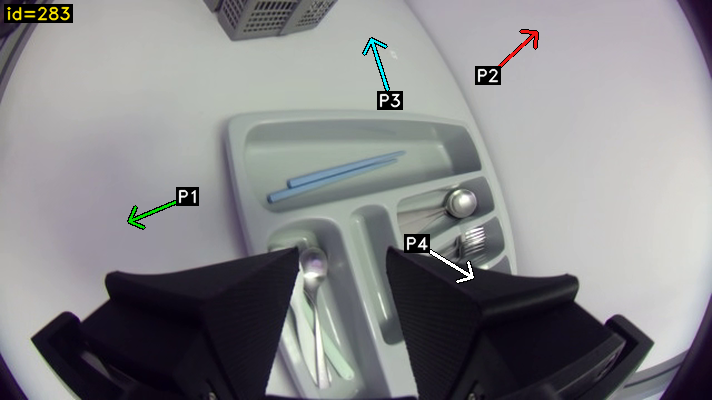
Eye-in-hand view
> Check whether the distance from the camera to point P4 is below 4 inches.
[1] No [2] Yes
[2] Yes
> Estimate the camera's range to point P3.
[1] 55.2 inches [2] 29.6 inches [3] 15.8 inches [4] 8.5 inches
[3] 15.8 inches
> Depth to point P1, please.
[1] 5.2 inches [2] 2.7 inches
[1] 5.2 inches
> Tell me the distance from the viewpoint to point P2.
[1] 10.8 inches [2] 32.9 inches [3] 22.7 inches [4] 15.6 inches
[4] 15.6 inches
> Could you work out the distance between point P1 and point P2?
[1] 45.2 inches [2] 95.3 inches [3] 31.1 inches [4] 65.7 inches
[3] 31.1 inches
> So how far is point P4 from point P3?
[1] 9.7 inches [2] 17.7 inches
[2] 17.7 inches
